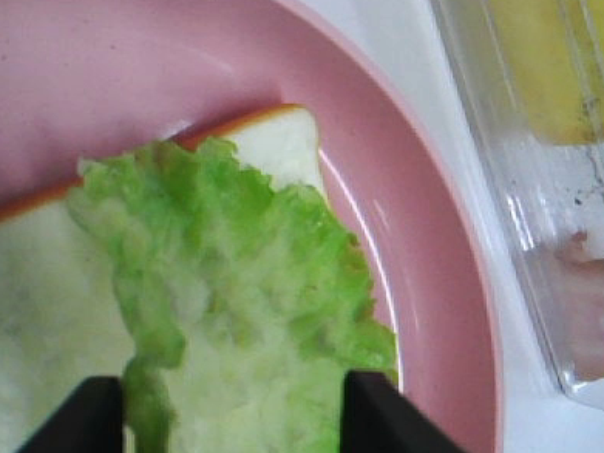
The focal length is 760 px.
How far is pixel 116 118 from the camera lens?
0.179 m

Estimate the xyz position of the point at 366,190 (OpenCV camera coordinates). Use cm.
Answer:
(1.7, -1.0, 20.9)

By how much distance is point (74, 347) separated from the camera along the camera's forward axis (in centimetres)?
15.1

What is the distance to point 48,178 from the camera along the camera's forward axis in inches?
6.69

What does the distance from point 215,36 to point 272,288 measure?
6.2 centimetres

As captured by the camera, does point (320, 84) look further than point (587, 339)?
No

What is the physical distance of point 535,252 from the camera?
0.270m

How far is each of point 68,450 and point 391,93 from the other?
0.431 ft

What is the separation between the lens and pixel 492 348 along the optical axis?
21.7cm

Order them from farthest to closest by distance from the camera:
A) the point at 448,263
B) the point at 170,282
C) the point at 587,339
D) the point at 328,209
the point at 587,339, the point at 448,263, the point at 328,209, the point at 170,282

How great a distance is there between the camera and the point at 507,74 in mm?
248

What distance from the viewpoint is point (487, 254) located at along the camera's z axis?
268 mm

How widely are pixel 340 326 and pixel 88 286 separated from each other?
0.212 ft

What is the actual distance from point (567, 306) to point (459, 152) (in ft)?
0.208

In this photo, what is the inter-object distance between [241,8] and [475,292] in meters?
0.100

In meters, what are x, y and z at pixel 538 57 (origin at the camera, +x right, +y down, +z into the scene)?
(0.069, -0.050, 0.235)

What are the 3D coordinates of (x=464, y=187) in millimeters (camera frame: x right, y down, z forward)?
(54, -13, 263)

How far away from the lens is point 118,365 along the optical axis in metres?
0.156

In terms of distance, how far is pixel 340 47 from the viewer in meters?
0.186

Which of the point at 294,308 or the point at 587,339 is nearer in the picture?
the point at 294,308

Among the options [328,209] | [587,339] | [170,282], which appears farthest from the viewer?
[587,339]

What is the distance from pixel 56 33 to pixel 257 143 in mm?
52
